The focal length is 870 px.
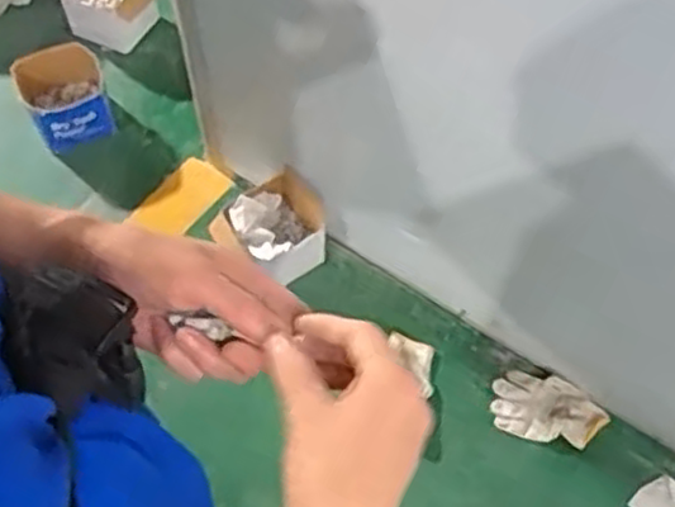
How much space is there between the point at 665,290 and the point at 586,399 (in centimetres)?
34.9

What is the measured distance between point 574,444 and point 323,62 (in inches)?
28.24

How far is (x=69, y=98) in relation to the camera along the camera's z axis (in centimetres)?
168.6

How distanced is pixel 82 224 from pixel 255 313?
0.101 meters

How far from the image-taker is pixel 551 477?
135.7 cm

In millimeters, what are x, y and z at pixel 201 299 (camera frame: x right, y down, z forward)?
(-70, 24, 466)

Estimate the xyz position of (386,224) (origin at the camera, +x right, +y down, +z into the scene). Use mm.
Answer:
(81, -46, 1402)

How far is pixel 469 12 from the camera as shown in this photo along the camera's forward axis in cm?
89.4

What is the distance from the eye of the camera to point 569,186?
41.62 inches

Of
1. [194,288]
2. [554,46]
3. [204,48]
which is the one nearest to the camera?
[194,288]

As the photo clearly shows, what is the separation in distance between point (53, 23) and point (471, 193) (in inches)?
40.14

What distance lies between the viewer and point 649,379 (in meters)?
1.263

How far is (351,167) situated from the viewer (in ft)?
4.421

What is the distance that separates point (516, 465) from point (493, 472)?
38mm

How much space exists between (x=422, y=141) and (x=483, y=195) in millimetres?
113

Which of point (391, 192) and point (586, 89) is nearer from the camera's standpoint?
point (586, 89)

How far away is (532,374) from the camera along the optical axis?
1.418 metres

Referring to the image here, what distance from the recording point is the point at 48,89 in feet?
5.502

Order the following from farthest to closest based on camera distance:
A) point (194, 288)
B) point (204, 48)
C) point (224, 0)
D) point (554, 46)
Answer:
1. point (204, 48)
2. point (224, 0)
3. point (554, 46)
4. point (194, 288)

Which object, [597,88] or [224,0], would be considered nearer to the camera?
[597,88]

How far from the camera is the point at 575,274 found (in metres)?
1.198

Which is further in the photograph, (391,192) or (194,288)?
(391,192)

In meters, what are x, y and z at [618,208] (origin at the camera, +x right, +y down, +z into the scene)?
(0.338, -0.054, 1.020)
